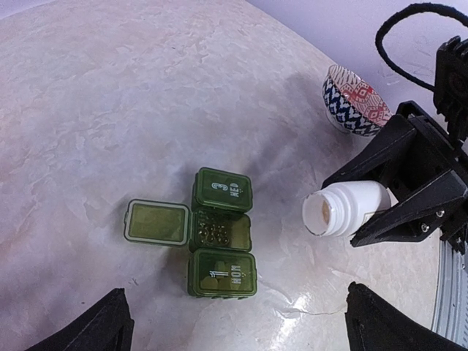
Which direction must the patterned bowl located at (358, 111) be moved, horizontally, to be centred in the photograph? left
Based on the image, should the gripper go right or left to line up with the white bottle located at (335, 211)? right
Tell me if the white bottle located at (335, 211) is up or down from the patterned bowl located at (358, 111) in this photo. down
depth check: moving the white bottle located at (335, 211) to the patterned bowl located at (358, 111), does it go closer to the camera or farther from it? farther
